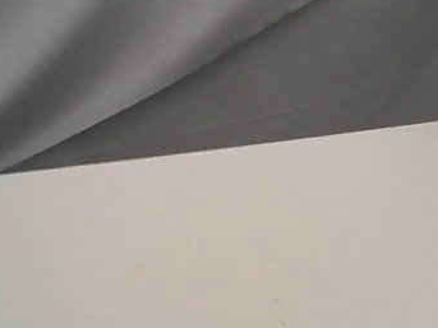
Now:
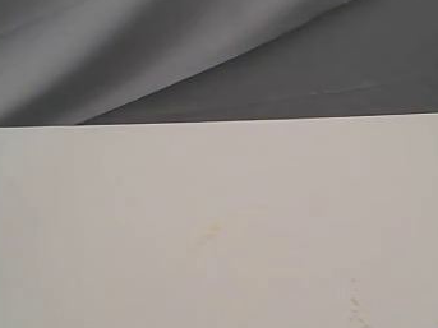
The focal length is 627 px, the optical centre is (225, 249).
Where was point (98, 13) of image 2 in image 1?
[9, 62]
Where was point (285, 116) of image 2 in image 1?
[207, 148]
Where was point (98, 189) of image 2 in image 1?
[20, 237]
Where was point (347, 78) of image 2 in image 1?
[263, 106]
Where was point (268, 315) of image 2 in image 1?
out of view
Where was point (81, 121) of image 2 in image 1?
out of view
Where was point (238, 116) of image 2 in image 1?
[161, 152]
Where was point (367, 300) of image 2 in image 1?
[293, 319]
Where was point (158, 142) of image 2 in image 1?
[79, 184]
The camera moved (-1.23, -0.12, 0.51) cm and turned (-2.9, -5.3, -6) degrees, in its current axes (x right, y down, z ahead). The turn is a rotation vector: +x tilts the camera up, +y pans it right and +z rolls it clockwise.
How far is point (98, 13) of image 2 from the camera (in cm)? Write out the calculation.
Match in image 1: (9, 62)
Lens distortion: small
Corrected for the turn = (9, 62) rotated by (2.9, 5.3, 6) degrees = (91, 14)
Parallax in x = 91 - 98 = -7 px, too small to triangulate
Depth by eye ~ 107.9 cm
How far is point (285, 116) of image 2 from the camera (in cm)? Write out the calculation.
Match in image 1: (207, 148)
Lens distortion: small
Corrected for the turn = (207, 148) rotated by (2.9, 5.3, 6) degrees = (278, 117)
Parallax in x = 278 - 285 = -7 px, too small to triangulate
Depth by eye ~ 120.2 cm
